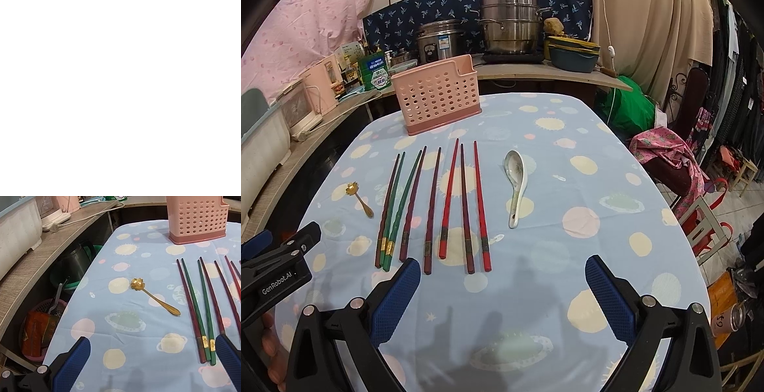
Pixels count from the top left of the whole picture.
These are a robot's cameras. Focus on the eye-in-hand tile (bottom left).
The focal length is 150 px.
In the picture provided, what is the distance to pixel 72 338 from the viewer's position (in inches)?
10.10

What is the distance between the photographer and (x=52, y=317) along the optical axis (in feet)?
1.736

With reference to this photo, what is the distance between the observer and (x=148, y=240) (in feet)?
1.396

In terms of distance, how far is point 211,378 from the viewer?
0.151m

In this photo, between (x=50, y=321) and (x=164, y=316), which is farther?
(x=50, y=321)

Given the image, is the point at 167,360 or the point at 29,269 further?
the point at 29,269

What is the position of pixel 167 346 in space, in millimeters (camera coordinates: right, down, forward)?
(66, 77, 204)

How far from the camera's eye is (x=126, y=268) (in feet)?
1.160

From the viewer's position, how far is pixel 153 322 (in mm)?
239

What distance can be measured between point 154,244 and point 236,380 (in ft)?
1.286

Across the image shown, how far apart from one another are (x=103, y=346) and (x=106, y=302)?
3.55 inches

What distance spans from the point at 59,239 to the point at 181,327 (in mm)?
426

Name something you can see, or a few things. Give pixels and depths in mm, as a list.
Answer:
- gold spoon (154, 299): 270 mm
- pink perforated utensil holder (197, 216): 314 mm
- wooden counter (28, 269): 353 mm

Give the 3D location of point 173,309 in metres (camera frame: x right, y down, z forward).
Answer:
(0.089, 0.026, 0.243)

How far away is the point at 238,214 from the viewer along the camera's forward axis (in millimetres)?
550

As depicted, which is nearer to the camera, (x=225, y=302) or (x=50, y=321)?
(x=225, y=302)

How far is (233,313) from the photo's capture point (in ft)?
0.663

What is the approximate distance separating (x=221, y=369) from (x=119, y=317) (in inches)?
7.28
